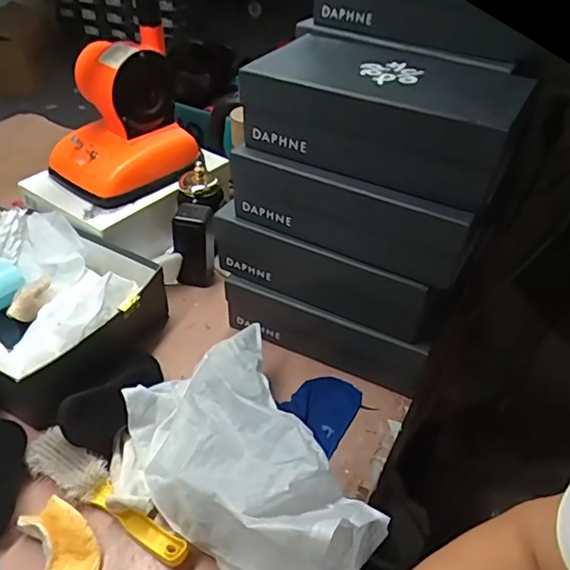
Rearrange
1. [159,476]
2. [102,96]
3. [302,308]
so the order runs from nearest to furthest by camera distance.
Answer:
[159,476]
[302,308]
[102,96]

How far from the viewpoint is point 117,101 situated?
82.0cm

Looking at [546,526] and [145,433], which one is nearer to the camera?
[546,526]

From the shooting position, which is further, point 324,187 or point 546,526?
point 324,187

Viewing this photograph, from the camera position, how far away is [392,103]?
0.546 meters

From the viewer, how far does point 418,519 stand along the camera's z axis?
31.32 inches

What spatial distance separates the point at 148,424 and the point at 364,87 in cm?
46.1

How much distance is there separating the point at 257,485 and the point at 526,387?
2.036 feet

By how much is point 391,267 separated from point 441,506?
54.2 centimetres

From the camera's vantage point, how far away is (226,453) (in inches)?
22.56

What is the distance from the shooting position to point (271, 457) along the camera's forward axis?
0.569 meters

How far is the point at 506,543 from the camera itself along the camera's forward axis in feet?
1.230

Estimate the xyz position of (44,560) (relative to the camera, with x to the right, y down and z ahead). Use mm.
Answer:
(-245, 281, 545)

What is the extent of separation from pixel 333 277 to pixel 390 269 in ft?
0.260

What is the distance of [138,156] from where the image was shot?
2.801 feet

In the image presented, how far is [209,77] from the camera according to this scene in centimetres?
108.0

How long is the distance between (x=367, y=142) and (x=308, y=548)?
40.3 cm

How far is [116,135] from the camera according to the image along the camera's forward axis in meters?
0.867

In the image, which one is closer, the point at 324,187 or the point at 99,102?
the point at 324,187

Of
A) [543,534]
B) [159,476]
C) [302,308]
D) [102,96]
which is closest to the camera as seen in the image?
[543,534]

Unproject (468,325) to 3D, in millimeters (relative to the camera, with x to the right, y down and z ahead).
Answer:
(309, 68, 900)

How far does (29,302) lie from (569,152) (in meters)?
0.806

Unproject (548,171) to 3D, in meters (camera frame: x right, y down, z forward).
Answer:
(0.401, -0.172, 0.814)
